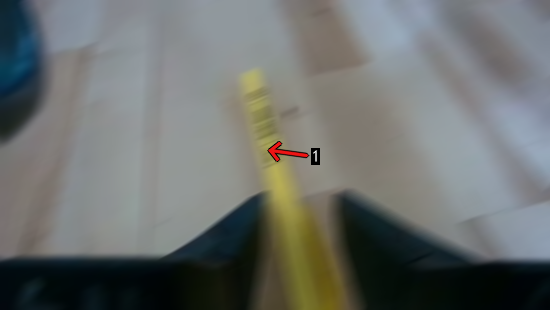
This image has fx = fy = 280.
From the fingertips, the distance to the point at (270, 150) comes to 35 mm.
